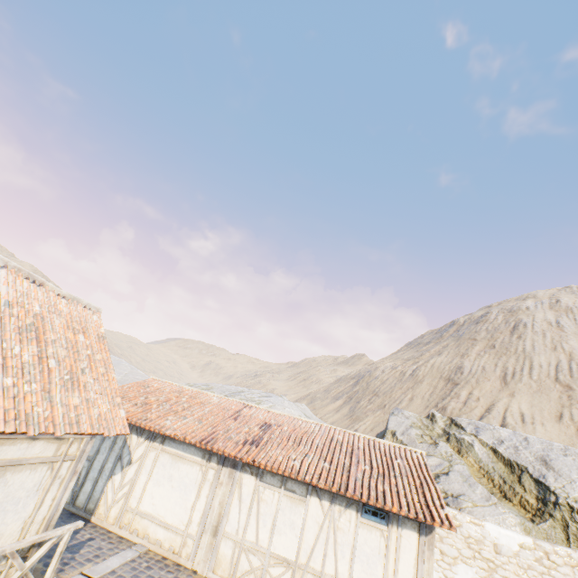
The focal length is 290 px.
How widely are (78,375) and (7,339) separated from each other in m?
1.75

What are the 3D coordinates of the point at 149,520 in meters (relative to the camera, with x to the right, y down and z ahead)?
(-4.23, 7.02, 8.76)

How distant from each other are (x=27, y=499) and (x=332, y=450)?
25.6ft

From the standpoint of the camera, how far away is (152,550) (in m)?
8.37

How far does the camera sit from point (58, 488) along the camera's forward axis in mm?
6105

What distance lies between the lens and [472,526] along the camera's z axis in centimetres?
965

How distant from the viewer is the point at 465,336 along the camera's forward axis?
61938mm

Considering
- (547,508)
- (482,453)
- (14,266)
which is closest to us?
(14,266)

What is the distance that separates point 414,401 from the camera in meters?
44.7

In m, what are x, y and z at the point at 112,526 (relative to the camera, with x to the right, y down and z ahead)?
(-5.39, 7.27, 8.83)

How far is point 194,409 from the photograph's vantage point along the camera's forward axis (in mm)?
10992

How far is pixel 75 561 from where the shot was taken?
7.07m

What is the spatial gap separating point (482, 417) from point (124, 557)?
128 ft

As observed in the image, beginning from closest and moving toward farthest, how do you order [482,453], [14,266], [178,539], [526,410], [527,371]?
[14,266]
[178,539]
[482,453]
[526,410]
[527,371]

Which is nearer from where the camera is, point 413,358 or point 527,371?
point 527,371

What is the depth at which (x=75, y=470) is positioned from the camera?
6.39m

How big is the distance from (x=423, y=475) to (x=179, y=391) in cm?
985

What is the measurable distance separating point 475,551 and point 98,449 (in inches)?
511

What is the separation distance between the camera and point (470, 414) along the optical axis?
3528 cm

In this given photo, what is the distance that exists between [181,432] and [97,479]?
3.53m

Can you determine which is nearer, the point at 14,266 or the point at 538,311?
the point at 14,266

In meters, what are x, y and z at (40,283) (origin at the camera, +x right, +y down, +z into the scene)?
(-6.69, -0.16, 7.77)

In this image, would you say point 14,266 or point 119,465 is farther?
point 119,465
